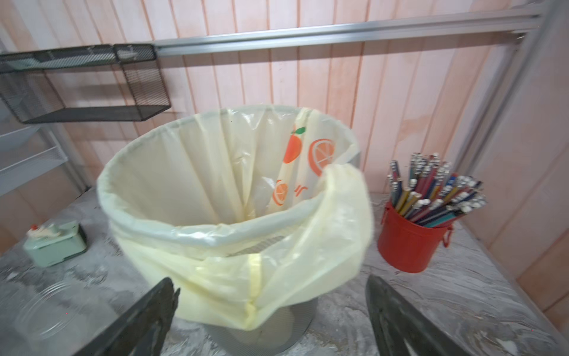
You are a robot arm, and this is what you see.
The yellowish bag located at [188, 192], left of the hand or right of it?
left
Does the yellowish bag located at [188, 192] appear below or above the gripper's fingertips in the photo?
In the photo, the yellowish bag located at [188, 192] is above the gripper's fingertips.
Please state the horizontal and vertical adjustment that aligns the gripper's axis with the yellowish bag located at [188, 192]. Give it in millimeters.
The sideways and vertical offset from the gripper's axis to the yellowish bag located at [188, 192] is 124 millimeters left and 60 millimeters down.
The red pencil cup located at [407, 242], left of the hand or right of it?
right
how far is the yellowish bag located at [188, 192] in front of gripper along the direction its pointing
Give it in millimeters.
The yellowish bag located at [188, 192]: 184 millimeters.
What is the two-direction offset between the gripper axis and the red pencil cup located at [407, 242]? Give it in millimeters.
The gripper should go 241 millimeters right and 173 millimeters down.
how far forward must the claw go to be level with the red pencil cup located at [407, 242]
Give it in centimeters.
21.0 centimeters.
